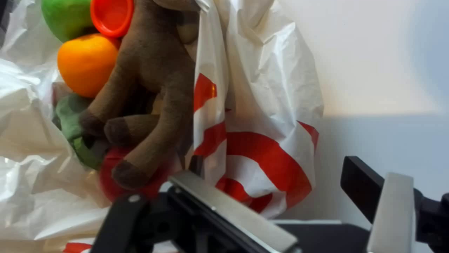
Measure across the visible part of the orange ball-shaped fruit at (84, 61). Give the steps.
Actual size ≈ 6.5 cm
Opposite edges: (74, 92), (95, 33)
Size in the image = √((95 − 74)² + (92 − 33)²) = 63 px
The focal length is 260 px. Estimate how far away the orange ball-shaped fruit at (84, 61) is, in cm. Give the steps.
Distance = focal length × actual size ÷ size in the image = 260 × 6.5 ÷ 63 = 26.8 cm
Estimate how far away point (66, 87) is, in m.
0.296
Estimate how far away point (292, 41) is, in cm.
20.4
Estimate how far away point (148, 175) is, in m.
0.199
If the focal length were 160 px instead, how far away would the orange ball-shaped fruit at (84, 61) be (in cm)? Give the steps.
Distance = focal length × actual size ÷ size in the image = 160 × 6.5 ÷ 63 = 16.5 cm
